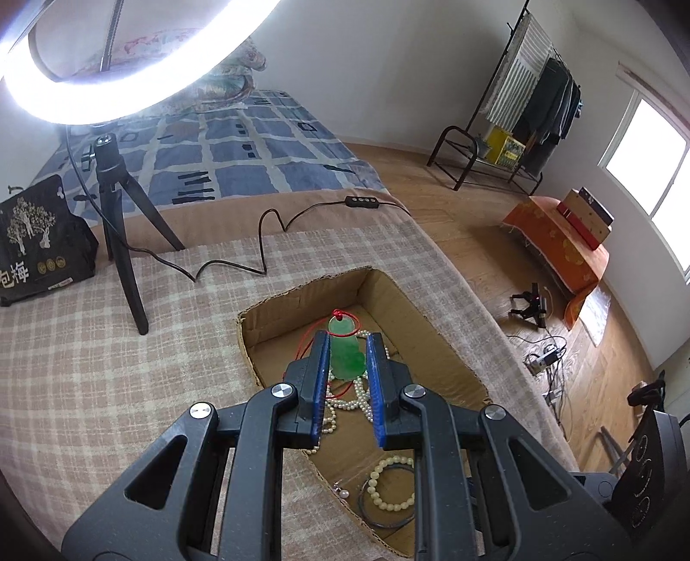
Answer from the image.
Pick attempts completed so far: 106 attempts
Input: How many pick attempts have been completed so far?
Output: 106 pick attempts have been completed so far.
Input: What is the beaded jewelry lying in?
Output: The beaded jewelry is lying in an open cardboard box.
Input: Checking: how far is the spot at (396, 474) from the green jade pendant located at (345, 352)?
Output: 18.3 cm
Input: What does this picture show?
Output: A black two-fingered gripper is over an open cardboard box of jewelry on a checked cloth, in a room with a bed, a lit ring light and a clothes rack.
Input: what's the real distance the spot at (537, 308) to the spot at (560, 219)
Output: 81.2 cm
